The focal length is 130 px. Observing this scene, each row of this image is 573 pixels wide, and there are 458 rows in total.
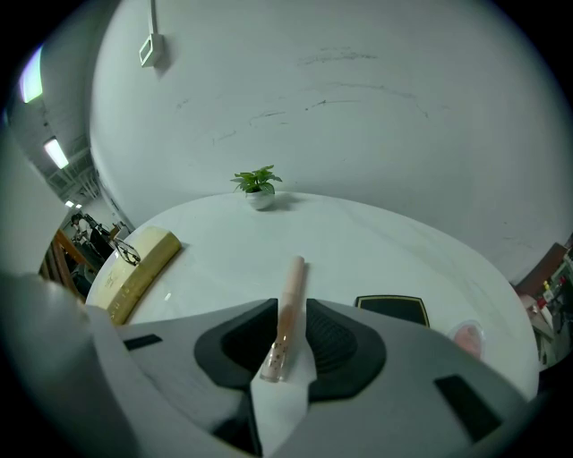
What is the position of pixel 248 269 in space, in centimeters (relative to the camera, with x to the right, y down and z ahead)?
(-5.4, 5.1, 17.5)

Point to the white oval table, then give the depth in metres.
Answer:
(358,242), 0.170 metres

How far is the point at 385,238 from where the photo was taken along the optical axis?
0.17 metres

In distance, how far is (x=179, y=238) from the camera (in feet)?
0.91

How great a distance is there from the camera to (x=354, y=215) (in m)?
0.21

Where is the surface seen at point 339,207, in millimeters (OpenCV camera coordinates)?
(95, -44, 236)

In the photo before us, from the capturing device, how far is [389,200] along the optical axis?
25.3 centimetres

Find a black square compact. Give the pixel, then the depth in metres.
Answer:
(393, 309), 0.085 metres

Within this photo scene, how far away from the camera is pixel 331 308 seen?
0.08 m

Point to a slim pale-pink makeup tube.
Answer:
(293,280)

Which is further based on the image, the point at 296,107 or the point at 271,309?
the point at 296,107

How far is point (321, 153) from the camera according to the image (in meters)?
0.25

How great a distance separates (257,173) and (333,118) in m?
0.18

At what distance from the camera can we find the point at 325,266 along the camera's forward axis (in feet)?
0.51

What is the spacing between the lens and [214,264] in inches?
7.63

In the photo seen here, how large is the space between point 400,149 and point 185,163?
627 millimetres

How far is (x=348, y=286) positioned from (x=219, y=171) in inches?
17.27

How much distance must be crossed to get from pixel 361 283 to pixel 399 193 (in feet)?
0.80

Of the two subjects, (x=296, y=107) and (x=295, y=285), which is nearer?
(x=295, y=285)

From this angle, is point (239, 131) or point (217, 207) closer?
point (239, 131)
